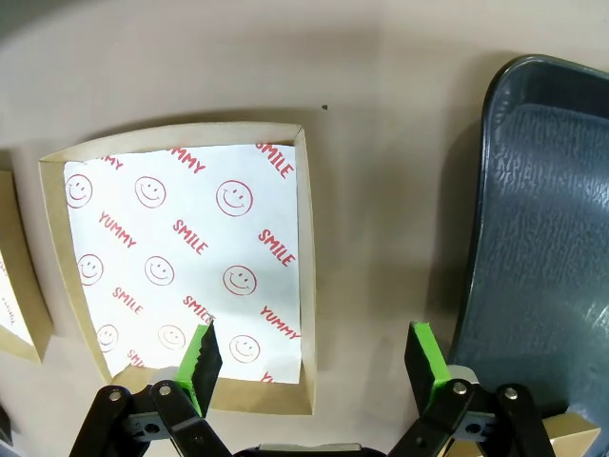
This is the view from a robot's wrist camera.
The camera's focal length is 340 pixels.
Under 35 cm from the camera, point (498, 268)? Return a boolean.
true
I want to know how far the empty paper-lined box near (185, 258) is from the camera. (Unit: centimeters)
17.1
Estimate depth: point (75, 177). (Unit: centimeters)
15.2
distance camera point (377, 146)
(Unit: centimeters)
14.7
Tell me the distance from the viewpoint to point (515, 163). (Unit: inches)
5.4
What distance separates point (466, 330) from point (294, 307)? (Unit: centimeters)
9.5
